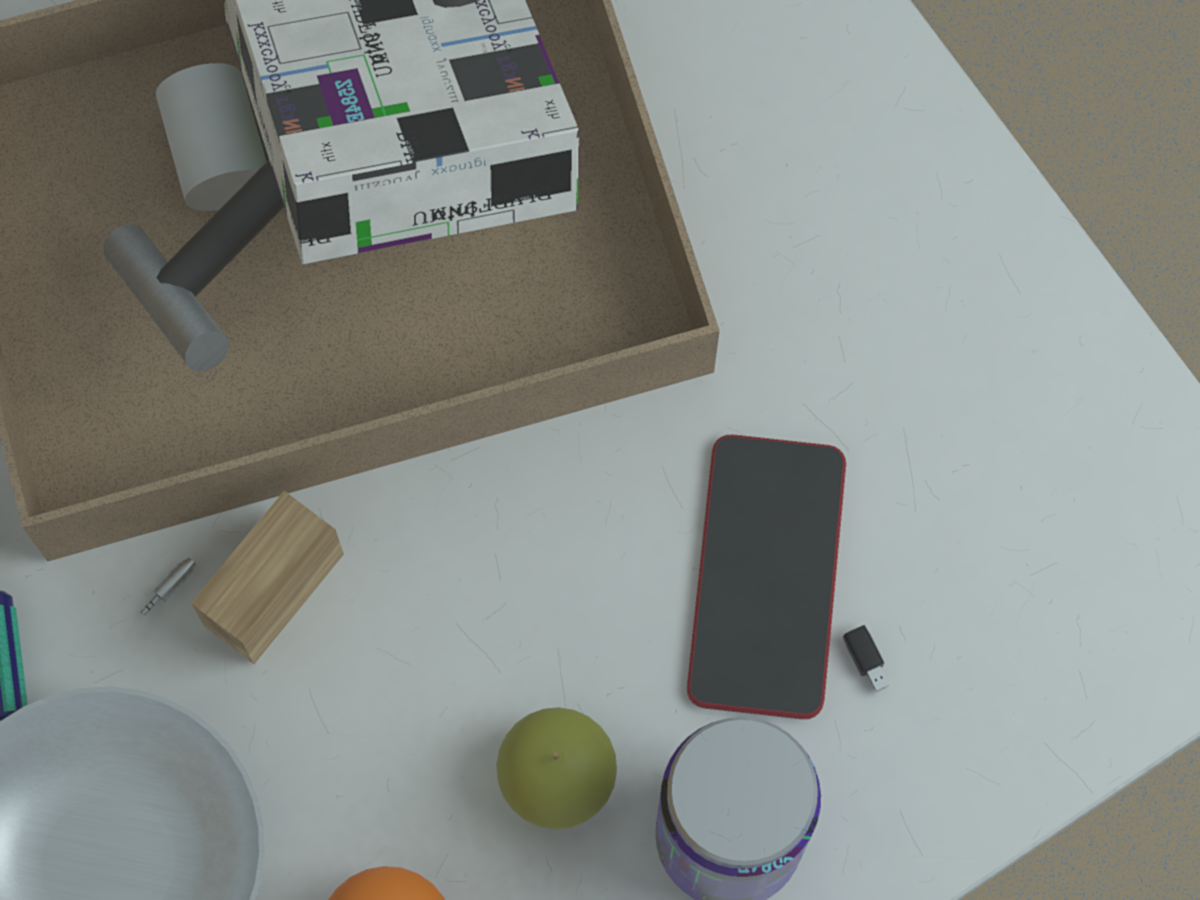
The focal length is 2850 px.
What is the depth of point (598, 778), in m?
1.542
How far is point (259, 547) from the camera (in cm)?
157.6
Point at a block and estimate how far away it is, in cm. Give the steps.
Pixel: (268, 577)
Opposite edges: (219, 637), (318, 516)
Span in pixels = sqrt((318 - 219)**2 + (637 - 516)**2) = 156 px
True span ~ 8.6 cm
Distance = focal length * true span / span in pixels = 2850 * 8.6 / 156 = 157.1 cm
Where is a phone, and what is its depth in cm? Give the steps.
Pixel: (767, 577)
Opposite edges: (699, 569), (834, 584)
Span in pixels = sqrt((834 - 699)**2 + (584 - 569)**2) = 136 px
True span ~ 7.7 cm
Distance = focal length * true span / span in pixels = 2850 * 7.7 / 136 = 161.4 cm
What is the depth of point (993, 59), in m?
2.605
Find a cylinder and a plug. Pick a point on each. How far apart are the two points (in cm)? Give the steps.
Cylinder: pixel (210, 133), depth ~ 164.7 cm
Plug: pixel (866, 656), depth ~ 160.2 cm
Offset across the image ~ 48.0 cm
Depth offset = 164.7 - 160.2 = 4.5 cm
Distance = sqrt(offset across the image**2 + depth offset**2) = sqrt(48.0**2 + 4.5**2) = 48.2 cm
